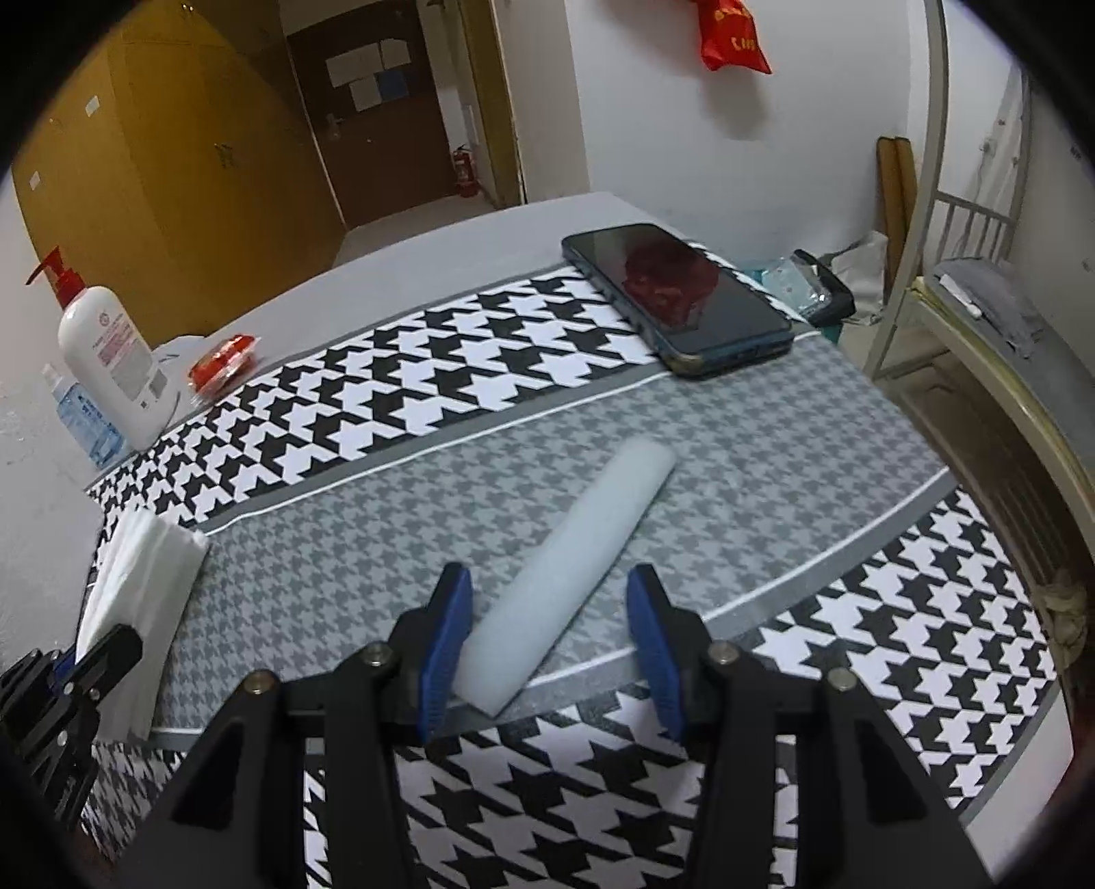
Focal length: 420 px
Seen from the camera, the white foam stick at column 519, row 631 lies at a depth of 12 cm.
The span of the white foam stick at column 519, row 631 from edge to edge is 2 cm.
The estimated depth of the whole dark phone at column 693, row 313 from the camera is 19 cm.
